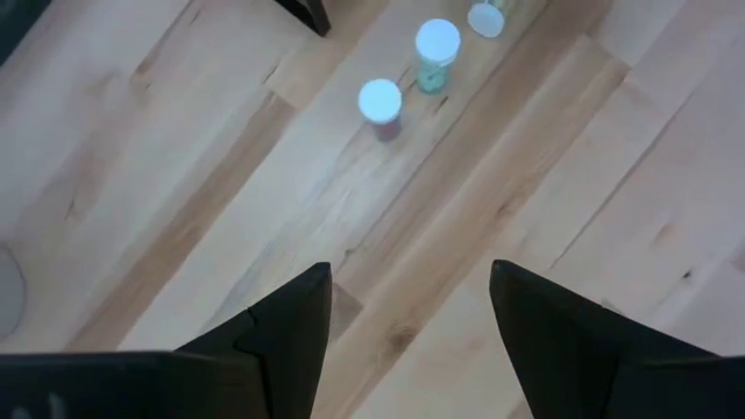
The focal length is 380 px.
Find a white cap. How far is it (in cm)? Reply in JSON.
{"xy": [438, 35], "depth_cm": 22.3}
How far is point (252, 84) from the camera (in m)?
0.29
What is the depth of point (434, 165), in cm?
28.3
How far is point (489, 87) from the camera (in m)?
0.28
